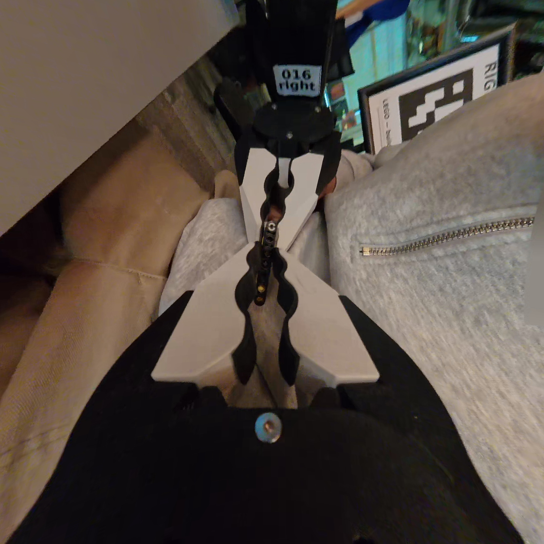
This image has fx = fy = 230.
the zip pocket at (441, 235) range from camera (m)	0.14
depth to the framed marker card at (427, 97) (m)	0.56
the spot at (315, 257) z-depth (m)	0.19
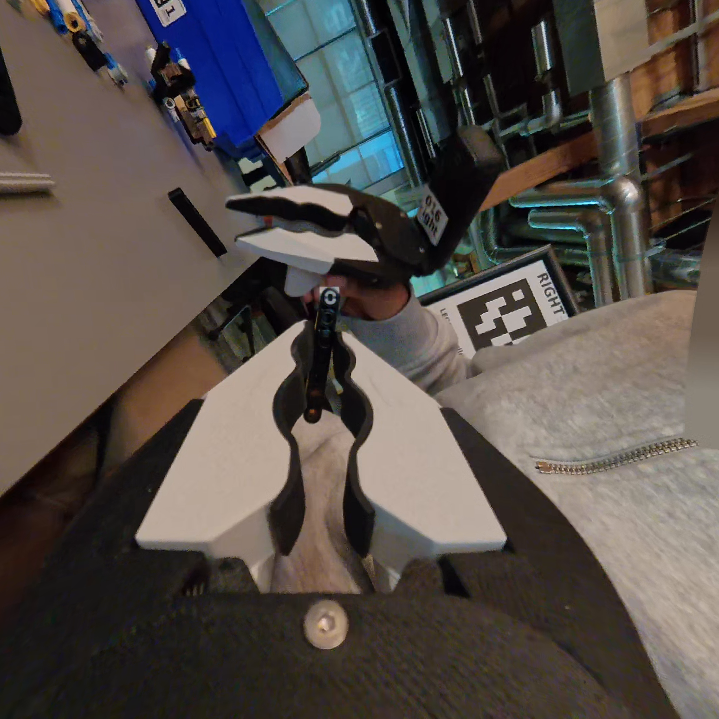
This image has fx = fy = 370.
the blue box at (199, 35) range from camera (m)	0.41
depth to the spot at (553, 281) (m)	0.81
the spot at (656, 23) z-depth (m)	2.61
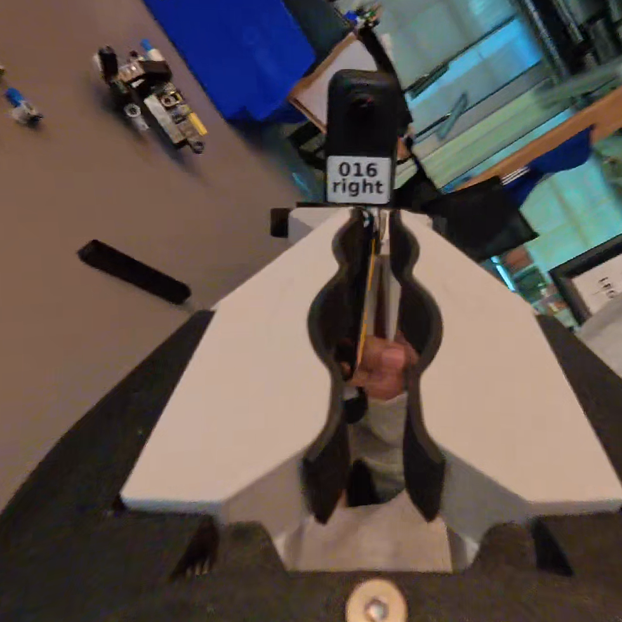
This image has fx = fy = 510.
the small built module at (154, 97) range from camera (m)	0.32
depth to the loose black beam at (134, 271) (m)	0.24
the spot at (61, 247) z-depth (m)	0.22
